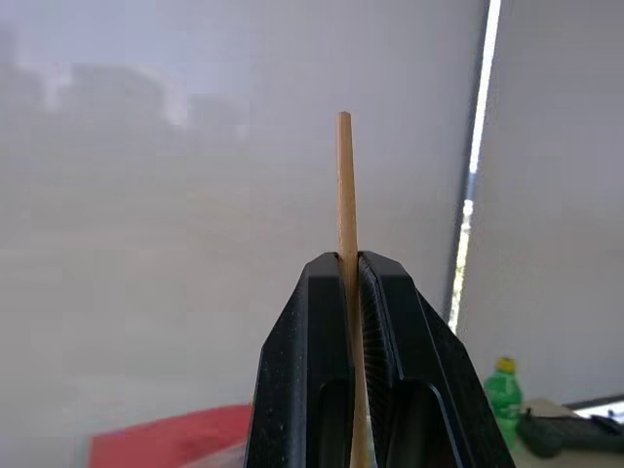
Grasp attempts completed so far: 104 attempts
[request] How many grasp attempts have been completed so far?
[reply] 104 grasp attempts have been completed so far.
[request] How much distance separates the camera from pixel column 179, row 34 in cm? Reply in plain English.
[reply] I'd estimate 46.7 cm.
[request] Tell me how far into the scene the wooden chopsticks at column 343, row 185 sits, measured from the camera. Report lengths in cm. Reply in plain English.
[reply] Its depth is about 10.5 cm.
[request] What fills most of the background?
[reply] Pale window blinds fill most of the background, with bright light showing through a narrow gap.
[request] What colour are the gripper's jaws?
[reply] The gripper's jaws are black.
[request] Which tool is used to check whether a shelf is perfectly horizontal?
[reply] A spirit level
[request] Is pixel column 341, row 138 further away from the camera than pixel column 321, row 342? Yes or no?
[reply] yes
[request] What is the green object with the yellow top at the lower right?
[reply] It is a plastic bottle.
